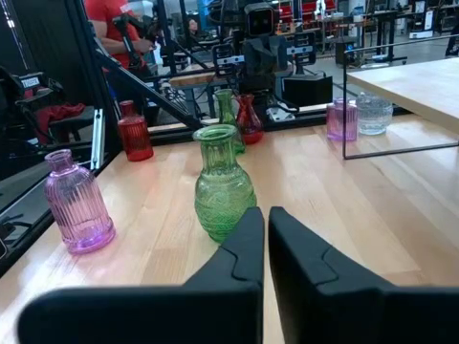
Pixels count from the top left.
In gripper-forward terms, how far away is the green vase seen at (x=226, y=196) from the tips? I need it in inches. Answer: It's 8.0 inches.
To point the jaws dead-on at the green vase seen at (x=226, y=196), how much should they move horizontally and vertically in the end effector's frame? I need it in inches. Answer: Move the gripper 0.6 inches to the left and 3.3 inches down.
